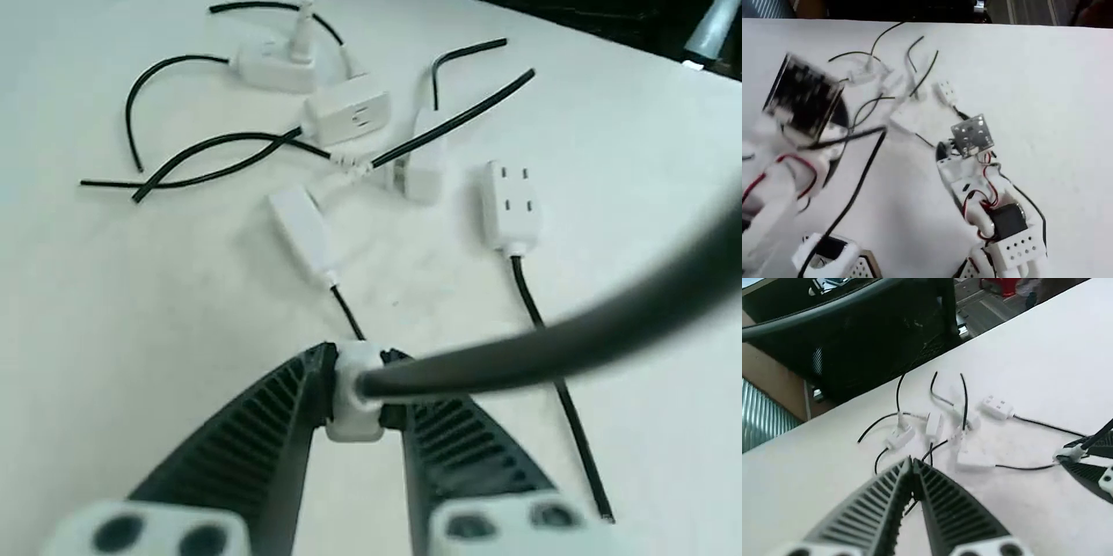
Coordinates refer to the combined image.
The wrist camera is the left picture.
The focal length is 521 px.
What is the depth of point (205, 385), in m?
0.241
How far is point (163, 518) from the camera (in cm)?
7.0
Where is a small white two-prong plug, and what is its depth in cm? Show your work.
Position in the image: (352, 400)
Opposite edges: (354, 341), (354, 442)
Apparent size = 442 - 341 = 101 px
Physical size ≈ 2.4 cm
Distance from the camera = focal length · physical size / apparent size = 521 · 2.4 / 101 = 12.4 cm
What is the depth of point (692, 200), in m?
0.316
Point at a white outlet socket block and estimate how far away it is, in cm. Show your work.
Position in the image: (512, 204)
Opposite edges: (483, 213), (537, 203)
Apparent size = √((537 - 483)² + (213 - 203)²) = 55 px
Physical size ≈ 2.9 cm
Distance from the camera = focal length · physical size / apparent size = 521 · 2.9 / 55 = 27.5 cm
